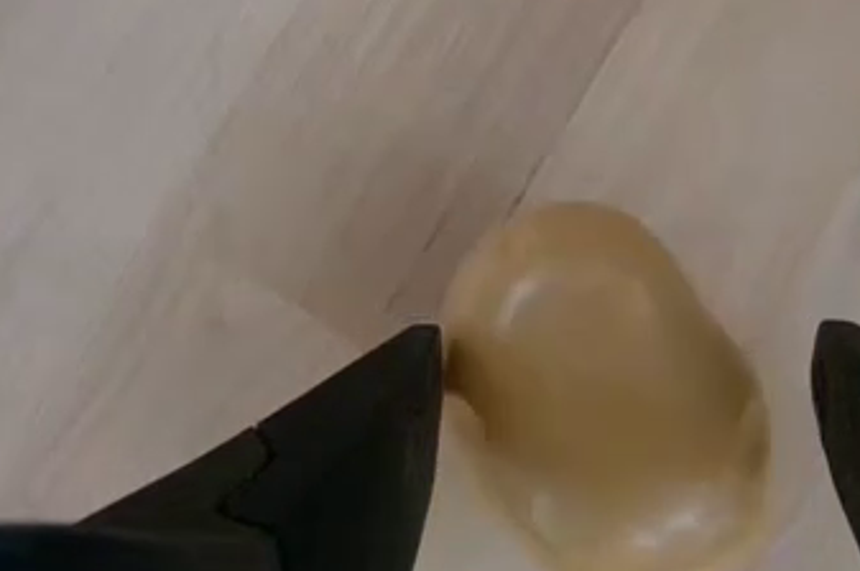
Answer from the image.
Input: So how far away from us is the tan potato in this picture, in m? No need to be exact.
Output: 0.11 m
